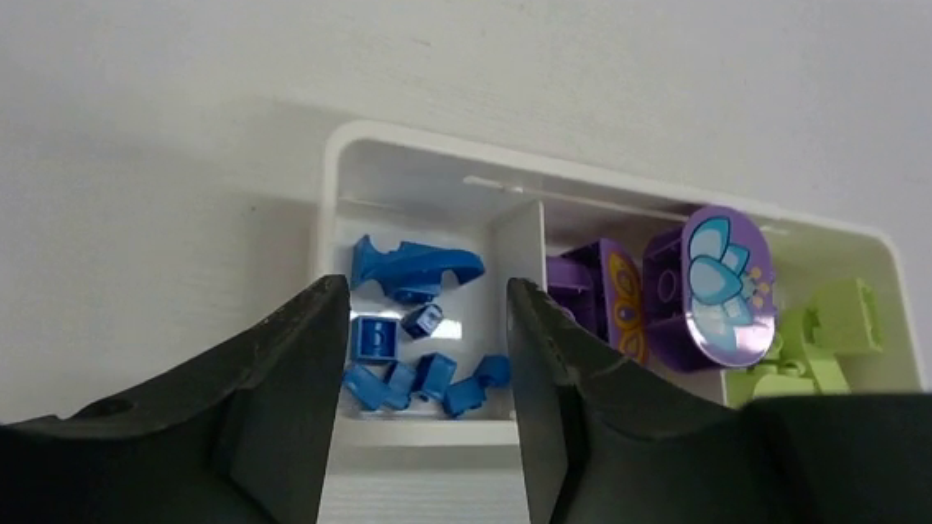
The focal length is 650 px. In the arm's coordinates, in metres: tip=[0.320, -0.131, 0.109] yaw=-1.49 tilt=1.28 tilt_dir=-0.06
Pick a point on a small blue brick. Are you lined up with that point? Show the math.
Small blue brick: at (436, 368)
Going straight down, the gripper lands at: (326, 358)
Offset right in the image: about 0.036 m
Offset up in the image: about -0.004 m
Image right, in the arm's axes = (cos(yaw), sin(yaw)) = (cos(-1.49), sin(-1.49)) = (0.081, -0.997)
Image up, in the arm's axes = (-sin(yaw), cos(yaw)) = (0.997, 0.081)
Move = offset right * image right + offset up * image up = 0.036 * (0.081, -0.997) + (-0.004) * (0.997, 0.081) = (-0.001, -0.036) m
New position = tip + move = (0.320, -0.131) + (-0.001, -0.036) = (0.319, -0.167) m
Distance to move = sqrt((-0.001)^2 + (-0.036)^2) = 0.036 m
Lined up (within 0.02 m)? 0.036 >= 0.02, so no
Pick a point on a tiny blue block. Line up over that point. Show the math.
Tiny blue block: at (375, 334)
Going straight down, the gripper lands at: (326, 358)
Offset right in the image: about 0.016 m
Offset up in the image: about 0.009 m
Image right, in the arm's axes = (cos(yaw), sin(yaw)) = (cos(-1.49), sin(-1.49)) = (0.081, -0.997)
Image up, in the arm's axes = (-sin(yaw), cos(yaw)) = (0.997, 0.081)
Move = offset right * image right + offset up * image up = 0.016 * (0.081, -0.997) + 0.009 * (0.997, 0.081) = (0.010, -0.015) m
New position = tip + move = (0.320, -0.131) + (0.010, -0.015) = (0.330, -0.146) m
Distance to move = sqrt(0.010^2 + (-0.015)^2) = 0.018 m
Lined up before moving (within 0.02 m)? 0.018 < 0.02, so yes
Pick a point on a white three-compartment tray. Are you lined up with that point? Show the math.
White three-compartment tray: at (396, 183)
Going straight down, the gripper lands at: (326, 358)
Offset right in the image: about 0.013 m
Offset up in the image: about 0.059 m
Image right, in the arm's axes = (cos(yaw), sin(yaw)) = (cos(-1.49), sin(-1.49)) = (0.081, -0.997)
Image up, in the arm's axes = (-sin(yaw), cos(yaw)) = (0.997, 0.081)
Move = offset right * image right + offset up * image up = 0.013 * (0.081, -0.997) + 0.059 * (0.997, 0.081) = (0.060, -0.008) m
New position = tip + move = (0.320, -0.131) + (0.060, -0.008) = (0.380, -0.139) m
Distance to move = sqrt(0.060^2 + (-0.008)^2) = 0.061 m
Lined up (within 0.02 m)? 0.061 >= 0.02, so no
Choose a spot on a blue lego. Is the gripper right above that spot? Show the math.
Blue lego: at (408, 273)
Going straight down, the gripper lands at: (326, 358)
Offset right in the image: about 0.022 m
Offset up in the image: about 0.028 m
Image right, in the arm's axes = (cos(yaw), sin(yaw)) = (cos(-1.49), sin(-1.49)) = (0.081, -0.997)
Image up, in the arm's axes = (-sin(yaw), cos(yaw)) = (0.997, 0.081)
Move = offset right * image right + offset up * image up = 0.022 * (0.081, -0.997) + 0.028 * (0.997, 0.081) = (0.030, -0.020) m
New position = tip + move = (0.320, -0.131) + (0.030, -0.020) = (0.350, -0.151) m
Distance to move = sqrt(0.030^2 + (-0.020)^2) = 0.036 m
Lined up (within 0.02 m)? 0.036 >= 0.02, so no
